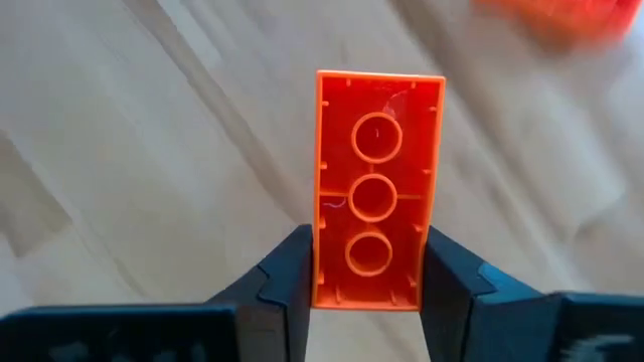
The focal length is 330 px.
To fit around the orange block at (378, 109), the fingers should spread 0.030 meters.
Based on the photo, the length of the orange block at (378, 109) is estimated at 0.061 meters.
